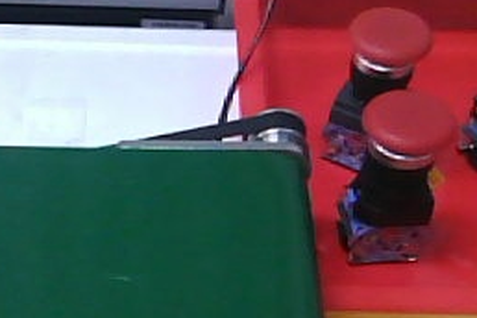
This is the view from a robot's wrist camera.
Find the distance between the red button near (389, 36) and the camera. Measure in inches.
Estimated at 16.2 inches.
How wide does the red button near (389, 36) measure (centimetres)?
Around 3.5 centimetres, I'd say.
